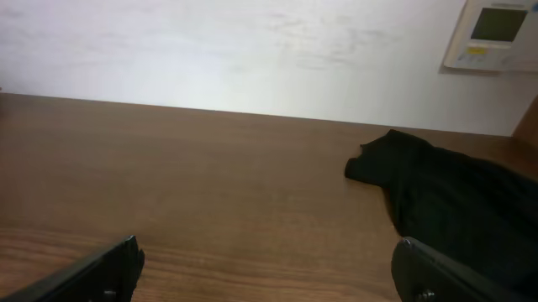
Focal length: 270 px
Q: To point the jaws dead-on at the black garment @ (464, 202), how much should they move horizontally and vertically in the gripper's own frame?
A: 10.5 inches to the right, then 5.8 inches down
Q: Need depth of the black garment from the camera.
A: 14.5 inches
